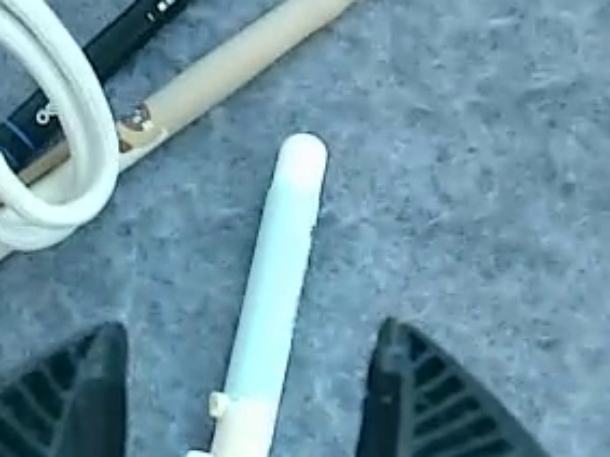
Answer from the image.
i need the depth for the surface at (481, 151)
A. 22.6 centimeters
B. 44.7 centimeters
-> A
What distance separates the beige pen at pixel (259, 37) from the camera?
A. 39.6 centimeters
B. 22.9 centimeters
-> B
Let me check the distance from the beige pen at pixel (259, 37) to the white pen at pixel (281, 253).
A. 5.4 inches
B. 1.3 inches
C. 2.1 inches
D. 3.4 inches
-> C
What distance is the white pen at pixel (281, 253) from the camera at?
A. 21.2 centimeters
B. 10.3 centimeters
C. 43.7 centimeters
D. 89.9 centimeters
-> A
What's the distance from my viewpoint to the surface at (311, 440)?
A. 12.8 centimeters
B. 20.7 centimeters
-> B
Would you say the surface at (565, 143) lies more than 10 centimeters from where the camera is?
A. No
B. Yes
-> B
